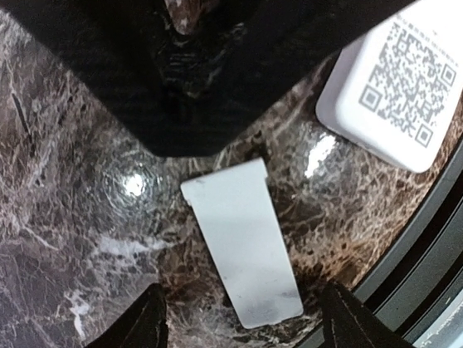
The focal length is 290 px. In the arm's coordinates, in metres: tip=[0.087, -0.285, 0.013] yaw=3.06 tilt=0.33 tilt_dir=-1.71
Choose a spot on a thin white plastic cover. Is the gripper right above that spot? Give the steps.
Thin white plastic cover: at (230, 200)
Going straight down, the gripper lands at: (245, 300)
Error right in the image ≈ -0.004 m
Error up in the image ≈ 0.039 m
Image right, in the arm's axes = (cos(yaw), sin(yaw)) = (cos(3.06), sin(3.06)) = (-0.997, 0.082)
Image up, in the arm's axes = (-sin(yaw), cos(yaw)) = (-0.082, -0.997)
Move = error right · image right + error up · image up = -0.004 · (-0.997, 0.082) + 0.039 · (-0.082, -0.997) = (0.001, -0.039) m
Goal = tip + move = (0.087, -0.285) + (0.001, -0.039) = (0.088, -0.324) m
Length of the move = √(0.001² + (-0.039)²) = 0.039 m
Lined up (within 0.02 m)? 0.039 ≥ 0.02, so no
